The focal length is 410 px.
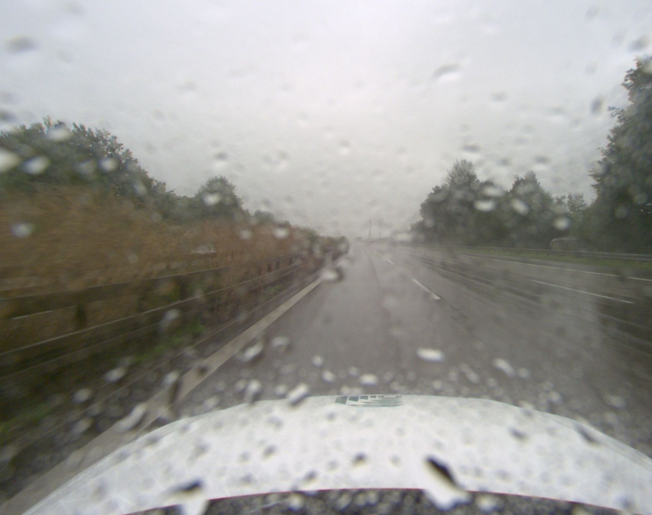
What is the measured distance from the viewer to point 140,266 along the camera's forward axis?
20.8ft

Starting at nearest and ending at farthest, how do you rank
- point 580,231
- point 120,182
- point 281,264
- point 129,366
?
1. point 129,366
2. point 281,264
3. point 580,231
4. point 120,182

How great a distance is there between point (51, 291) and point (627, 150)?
33.3 m

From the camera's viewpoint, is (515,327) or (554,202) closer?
(515,327)

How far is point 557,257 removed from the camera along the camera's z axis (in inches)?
1152

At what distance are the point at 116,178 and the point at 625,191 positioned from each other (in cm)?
7115

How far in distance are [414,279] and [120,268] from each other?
1222 centimetres

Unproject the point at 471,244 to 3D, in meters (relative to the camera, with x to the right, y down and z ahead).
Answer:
(24.08, -2.19, 65.03)

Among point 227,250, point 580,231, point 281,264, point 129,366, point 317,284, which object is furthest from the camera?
point 580,231

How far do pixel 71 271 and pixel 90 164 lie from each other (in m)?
56.0

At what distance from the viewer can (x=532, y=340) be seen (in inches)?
237

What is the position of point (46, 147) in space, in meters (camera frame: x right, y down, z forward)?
(-27.12, -10.80, 42.49)

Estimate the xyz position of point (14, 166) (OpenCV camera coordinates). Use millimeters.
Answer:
(-26784, -7875, 37955)

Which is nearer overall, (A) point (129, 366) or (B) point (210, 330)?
(A) point (129, 366)

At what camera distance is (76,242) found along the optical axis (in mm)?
4867

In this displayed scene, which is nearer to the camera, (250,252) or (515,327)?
(515,327)

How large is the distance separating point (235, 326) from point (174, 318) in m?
1.19

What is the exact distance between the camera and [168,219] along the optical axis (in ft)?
25.4

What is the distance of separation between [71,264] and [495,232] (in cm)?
6018

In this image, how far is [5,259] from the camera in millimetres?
4004

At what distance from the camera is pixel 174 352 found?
5.55 m

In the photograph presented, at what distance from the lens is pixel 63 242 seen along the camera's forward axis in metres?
4.76

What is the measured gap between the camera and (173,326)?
23.1 feet
